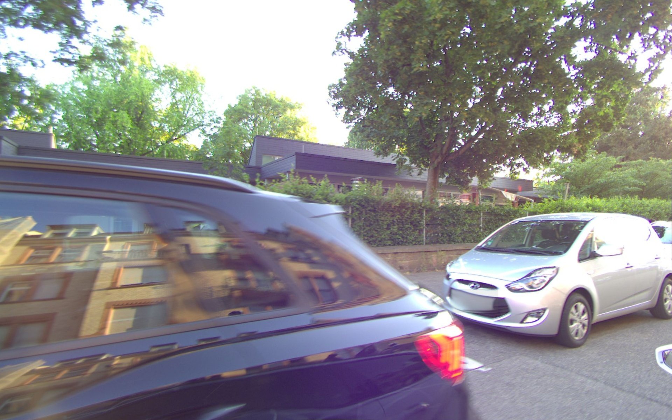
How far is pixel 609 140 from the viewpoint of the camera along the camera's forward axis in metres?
35.0

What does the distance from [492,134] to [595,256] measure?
23.4 ft

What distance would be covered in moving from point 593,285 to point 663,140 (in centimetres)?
4623

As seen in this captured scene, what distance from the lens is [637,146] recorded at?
34.5 meters

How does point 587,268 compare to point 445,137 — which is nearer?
point 587,268

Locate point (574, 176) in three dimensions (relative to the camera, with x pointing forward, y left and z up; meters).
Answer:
(21.72, -14.87, 2.17)

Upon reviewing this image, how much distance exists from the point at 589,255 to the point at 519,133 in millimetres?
8801

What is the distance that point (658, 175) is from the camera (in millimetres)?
24334

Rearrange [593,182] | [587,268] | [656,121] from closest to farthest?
[587,268]
[593,182]
[656,121]

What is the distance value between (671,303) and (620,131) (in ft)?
123

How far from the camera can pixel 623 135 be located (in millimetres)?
35417

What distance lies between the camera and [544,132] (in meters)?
11.6

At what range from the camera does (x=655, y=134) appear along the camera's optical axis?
125ft

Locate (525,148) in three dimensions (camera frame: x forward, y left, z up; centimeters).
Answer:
(1119, -607, 199)

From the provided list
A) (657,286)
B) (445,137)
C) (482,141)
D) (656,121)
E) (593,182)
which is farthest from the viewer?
(656,121)

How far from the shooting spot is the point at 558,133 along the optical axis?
12.8 metres

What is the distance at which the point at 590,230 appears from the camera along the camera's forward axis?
4.57 m

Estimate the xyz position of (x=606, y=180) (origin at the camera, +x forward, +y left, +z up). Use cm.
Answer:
(2081, -1617, 188)

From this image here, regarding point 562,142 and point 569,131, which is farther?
point 569,131

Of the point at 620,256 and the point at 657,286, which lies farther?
the point at 657,286

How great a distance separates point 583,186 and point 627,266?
20.0 m

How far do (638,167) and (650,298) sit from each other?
83.6ft

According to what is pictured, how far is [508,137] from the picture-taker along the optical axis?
34.7 feet
